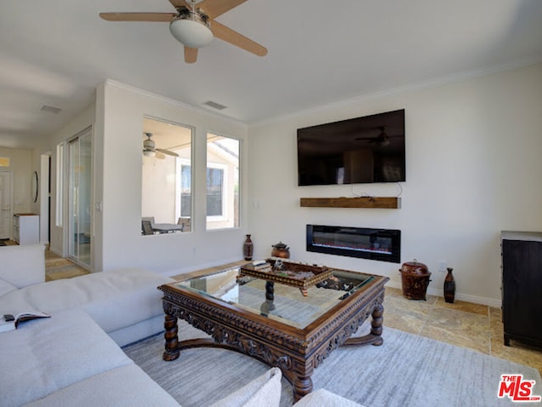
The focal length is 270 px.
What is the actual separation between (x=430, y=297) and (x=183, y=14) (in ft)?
12.2

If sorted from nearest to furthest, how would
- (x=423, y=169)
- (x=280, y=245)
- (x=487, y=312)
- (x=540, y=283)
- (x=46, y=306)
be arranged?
(x=46, y=306)
(x=540, y=283)
(x=487, y=312)
(x=423, y=169)
(x=280, y=245)

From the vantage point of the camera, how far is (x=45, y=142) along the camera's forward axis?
6.60 m

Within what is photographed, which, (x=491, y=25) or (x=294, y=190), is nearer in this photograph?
(x=491, y=25)

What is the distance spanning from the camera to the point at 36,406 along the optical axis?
2.89ft

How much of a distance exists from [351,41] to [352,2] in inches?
20.1

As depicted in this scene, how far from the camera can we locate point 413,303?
307 centimetres

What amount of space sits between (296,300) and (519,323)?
5.97ft

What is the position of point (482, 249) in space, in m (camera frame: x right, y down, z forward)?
(2.36, 0.51, 3.07)

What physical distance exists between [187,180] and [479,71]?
160 inches

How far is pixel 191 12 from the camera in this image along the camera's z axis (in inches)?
71.7

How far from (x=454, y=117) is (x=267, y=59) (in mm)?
2279

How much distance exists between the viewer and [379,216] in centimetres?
377

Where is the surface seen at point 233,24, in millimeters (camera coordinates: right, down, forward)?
(-318, -1522, 2333)

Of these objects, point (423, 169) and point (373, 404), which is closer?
point (373, 404)

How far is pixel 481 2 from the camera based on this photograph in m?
2.06

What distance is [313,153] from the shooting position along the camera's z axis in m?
4.30

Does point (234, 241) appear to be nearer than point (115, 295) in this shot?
No

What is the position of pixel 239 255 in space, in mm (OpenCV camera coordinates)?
(-589, 981, 5137)

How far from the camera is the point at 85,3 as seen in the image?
209 cm

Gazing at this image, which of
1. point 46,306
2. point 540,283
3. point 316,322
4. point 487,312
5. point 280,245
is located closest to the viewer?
point 316,322

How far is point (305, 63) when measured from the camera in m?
2.97

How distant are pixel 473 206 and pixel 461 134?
2.77 feet
